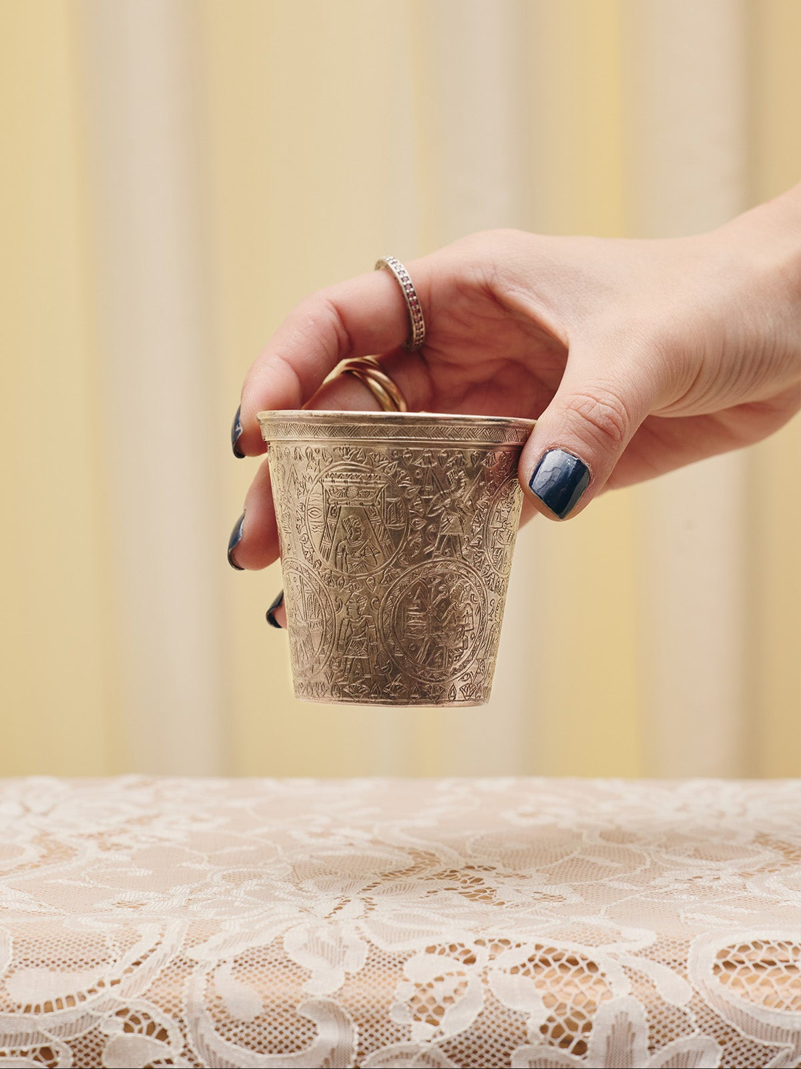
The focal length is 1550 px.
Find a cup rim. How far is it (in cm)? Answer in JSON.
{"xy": [382, 421], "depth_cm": 32.3}
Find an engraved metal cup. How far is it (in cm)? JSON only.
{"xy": [395, 549], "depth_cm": 33.2}
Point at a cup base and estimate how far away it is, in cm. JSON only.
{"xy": [384, 702], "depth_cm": 33.9}
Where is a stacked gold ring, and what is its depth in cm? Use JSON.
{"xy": [375, 382], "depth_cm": 43.3}
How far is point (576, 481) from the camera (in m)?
0.340
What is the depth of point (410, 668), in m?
0.337
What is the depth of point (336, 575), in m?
0.339
